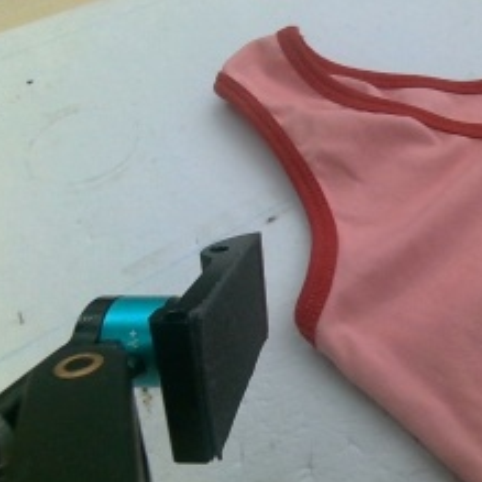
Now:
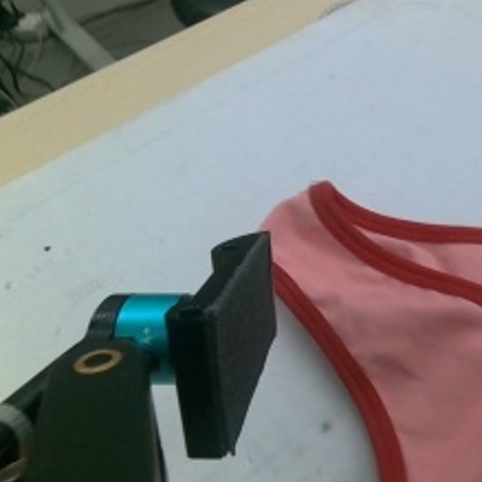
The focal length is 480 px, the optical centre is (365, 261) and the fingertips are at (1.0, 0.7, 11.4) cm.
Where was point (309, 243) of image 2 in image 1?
[274, 79]
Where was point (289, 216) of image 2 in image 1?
[257, 54]
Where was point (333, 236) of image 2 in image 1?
[297, 72]
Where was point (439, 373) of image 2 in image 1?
[379, 176]
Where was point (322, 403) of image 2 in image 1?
[270, 202]
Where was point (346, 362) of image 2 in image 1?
[294, 158]
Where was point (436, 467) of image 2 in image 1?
[367, 240]
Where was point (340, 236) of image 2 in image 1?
[303, 72]
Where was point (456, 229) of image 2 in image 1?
[411, 77]
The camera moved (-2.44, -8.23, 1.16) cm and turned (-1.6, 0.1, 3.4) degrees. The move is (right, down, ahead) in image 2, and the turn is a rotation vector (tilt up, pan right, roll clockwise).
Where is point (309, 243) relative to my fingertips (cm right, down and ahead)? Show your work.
Match in image 1: (274, 79)
Lens distortion: small
Without the rotation = (274, 79) rotated by (1.6, -0.1, -3.4) degrees = (261, 69)
Disparity in y = 69 - 243 = -174 px
Pixels from centre = 69 - 261 = -192 px
Depth = (focal length × move down - pixels from centre × move ahead) / disparity = (480 × (-8.23) - (-192) × 1.16) / (-174) = (-3950.4 - (-222.72)) / (-174) = -3727.68 / (-174) = 21.4 cm
Right of the camera = (x - centre x) × depth / focal length = (309 - 365) × 21.4 / 480 = -2.5 cm
Down from the camera = (y - centre y) × depth / focal length = (243 - 261) × 21.4 / 480 = -0.8 cm
Offset = (right, down, depth) - fingertips = (-2.5, -0.8, 21.4) - (1.0, 0.7, 11.4) = (-3.5, -1.5, 10.0) cm
Is that point where the fingertips would close? no
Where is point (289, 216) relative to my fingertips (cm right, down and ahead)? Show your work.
Match in image 1: (257, 54)
Lens distortion: small
Without the rotation = (257, 54) rotated by (1.6, -0.1, -3.4) degrees = (242, 45)
Disparity in y = 45 - 216 = -171 px
Pixels from centre = 45 - 261 = -216 px
Depth = (focal length × move down - pixels from centre × move ahead) / disparity = (480 × (-8.23) - (-216) × 1.16) / (-171) = (-3950.4 - (-250.56)) / (-171) = -3699.84 / (-171) = 21.6 cm
Right of the camera = (x - centre x) × depth / focal length = (289 - 365) × 21.6 / 480 = -3.4 cm
Down from the camera = (y - centre y) × depth / focal length = (216 - 261) × 21.6 / 480 = -2.0 cm
Offset = (right, down, depth) - fingertips = (-3.4, -2.0, 21.6) - (1.0, 0.7, 11.4) = (-4.4, -2.7, 10.2) cm
Is that point where the fingertips would close? no
